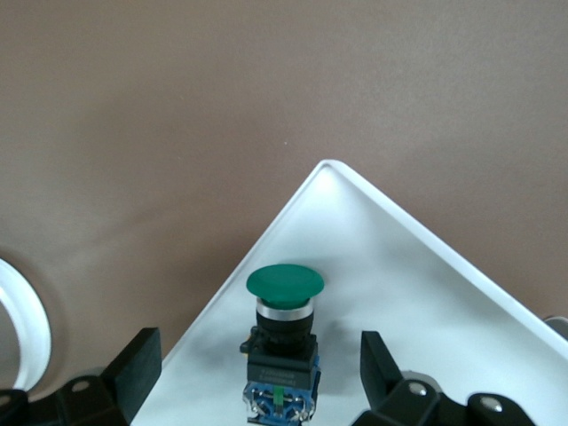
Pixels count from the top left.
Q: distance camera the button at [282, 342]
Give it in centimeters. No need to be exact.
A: About 17 cm from the camera.
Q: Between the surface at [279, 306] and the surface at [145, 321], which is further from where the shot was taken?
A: Looks like the surface at [145, 321].
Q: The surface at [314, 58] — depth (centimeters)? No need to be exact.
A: Around 24 cm.
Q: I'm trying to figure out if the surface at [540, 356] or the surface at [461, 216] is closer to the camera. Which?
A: The surface at [540, 356] is closer.
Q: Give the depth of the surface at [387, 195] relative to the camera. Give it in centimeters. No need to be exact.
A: It's roughly 25 cm from the lens.
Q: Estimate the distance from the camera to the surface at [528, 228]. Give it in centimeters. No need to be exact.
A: Depth: 23 cm.
